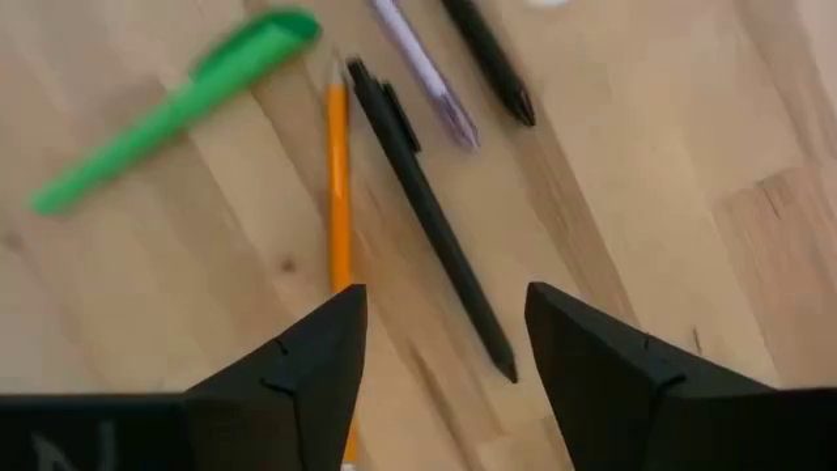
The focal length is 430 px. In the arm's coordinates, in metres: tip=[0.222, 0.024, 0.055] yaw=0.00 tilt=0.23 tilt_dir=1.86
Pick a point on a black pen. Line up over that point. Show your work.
Black pen: pixel (432, 224)
Where the gripper would land: (453, 261)
Error right in the image ~ -0.008 m
Error up in the image ~ 0.015 m
Image right, in the arm's axes = (cos(yaw), sin(yaw)) = (cos(0.00), sin(0.00)) = (1.000, 0.000)
Image up, in the arm's axes = (-sin(yaw), cos(yaw)) = (0.000, 1.000)
Move = error right * image right + error up * image up = -0.008 * (1.000, 0.000) + 0.015 * (0.000, 1.000) = (-0.008, 0.015) m
Target = tip + move = (0.222, 0.024) + (-0.008, 0.015) = (0.214, 0.039) m
Distance to move = sqrt((-0.008)**2 + 0.015**2) = 0.017 m
Lined up to begin with (within 0.02 m)? 0.017 < 0.02, so yes
